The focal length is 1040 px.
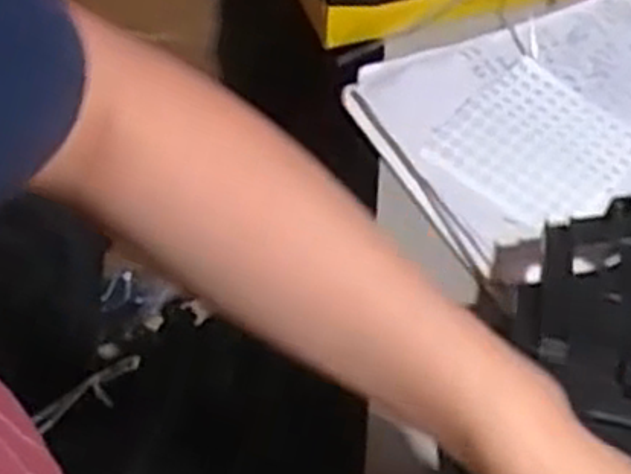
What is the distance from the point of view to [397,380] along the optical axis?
0.422 metres

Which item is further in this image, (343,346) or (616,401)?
(616,401)

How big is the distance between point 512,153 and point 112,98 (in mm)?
370

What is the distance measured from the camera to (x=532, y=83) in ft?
2.490

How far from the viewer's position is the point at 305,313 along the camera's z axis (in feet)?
1.404

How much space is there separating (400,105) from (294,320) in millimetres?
337

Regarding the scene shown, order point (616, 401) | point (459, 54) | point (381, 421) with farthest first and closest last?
point (459, 54) → point (381, 421) → point (616, 401)

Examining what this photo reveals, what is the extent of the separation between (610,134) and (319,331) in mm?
386

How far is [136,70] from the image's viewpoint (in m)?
0.425

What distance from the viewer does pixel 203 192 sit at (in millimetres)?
427

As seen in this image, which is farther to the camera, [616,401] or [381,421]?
[381,421]

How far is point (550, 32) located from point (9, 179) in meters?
0.528

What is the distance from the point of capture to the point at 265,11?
933mm

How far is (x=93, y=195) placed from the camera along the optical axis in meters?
0.431

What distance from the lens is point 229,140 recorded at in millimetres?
430

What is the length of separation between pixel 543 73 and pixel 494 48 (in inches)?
1.74

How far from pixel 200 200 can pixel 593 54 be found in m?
0.462

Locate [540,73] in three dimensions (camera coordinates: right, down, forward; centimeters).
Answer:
(16.9, -12.3, 76.6)

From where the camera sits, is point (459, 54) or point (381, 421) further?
point (459, 54)

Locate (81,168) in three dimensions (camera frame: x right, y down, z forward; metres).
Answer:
(-0.091, -0.028, 0.428)

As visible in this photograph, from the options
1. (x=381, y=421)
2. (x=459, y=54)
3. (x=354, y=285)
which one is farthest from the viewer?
(x=459, y=54)

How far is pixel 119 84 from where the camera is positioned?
0.422 metres

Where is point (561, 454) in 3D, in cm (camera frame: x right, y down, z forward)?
(9.7, 8.6, 40.6)
